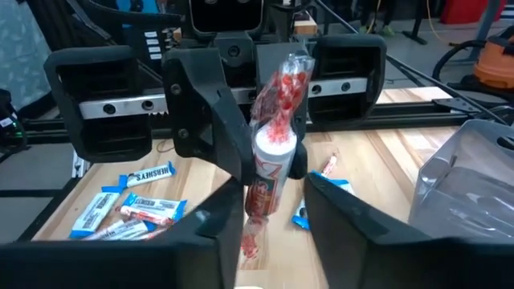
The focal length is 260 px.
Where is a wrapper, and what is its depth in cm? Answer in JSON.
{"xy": [279, 99], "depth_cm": 7.9}
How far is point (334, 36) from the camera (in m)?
0.150
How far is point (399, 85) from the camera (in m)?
2.523
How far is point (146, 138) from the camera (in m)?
0.161
